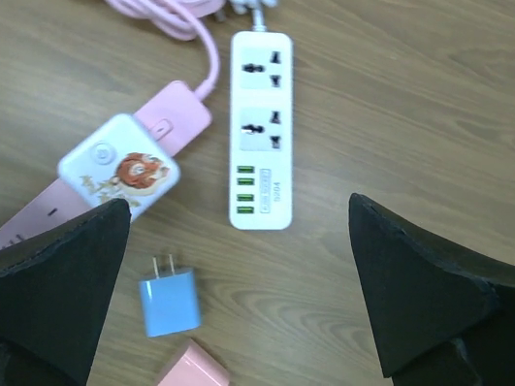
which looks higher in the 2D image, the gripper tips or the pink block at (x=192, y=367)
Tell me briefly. In the 2D image, the gripper tips appear higher than the pink block at (x=192, y=367).
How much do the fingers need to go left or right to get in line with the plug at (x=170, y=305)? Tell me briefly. Just about 5.5 centimeters left.
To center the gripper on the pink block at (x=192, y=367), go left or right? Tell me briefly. Left, that's it.
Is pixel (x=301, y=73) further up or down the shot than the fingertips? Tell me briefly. Pixel (x=301, y=73) is further up in the shot.
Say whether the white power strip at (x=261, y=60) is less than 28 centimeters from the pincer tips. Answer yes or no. Yes
